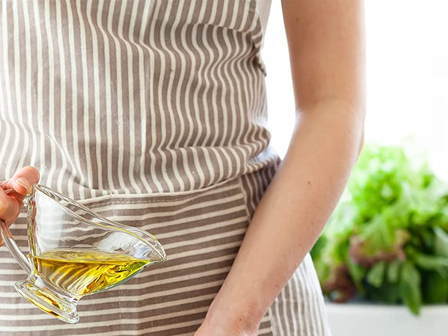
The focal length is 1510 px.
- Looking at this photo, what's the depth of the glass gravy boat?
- 1.62 m
